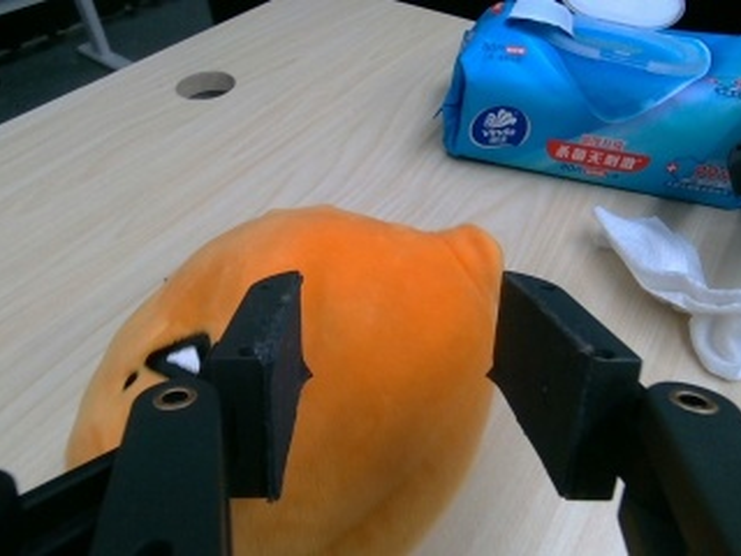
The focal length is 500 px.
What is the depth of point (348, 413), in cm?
12.7
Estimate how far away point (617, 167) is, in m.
0.312
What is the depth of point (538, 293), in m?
0.093
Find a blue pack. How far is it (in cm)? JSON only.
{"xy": [600, 103], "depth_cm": 29.4}
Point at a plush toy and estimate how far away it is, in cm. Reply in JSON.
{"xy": [399, 281], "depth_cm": 14.9}
